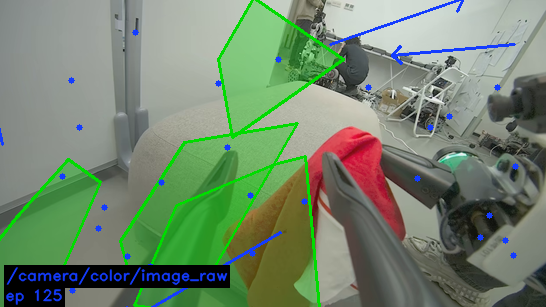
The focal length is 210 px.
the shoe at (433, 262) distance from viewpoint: 0.654 meters
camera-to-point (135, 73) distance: 0.603 meters
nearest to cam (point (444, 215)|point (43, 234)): point (444, 215)
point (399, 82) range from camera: 3.325 meters
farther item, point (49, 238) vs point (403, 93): point (403, 93)
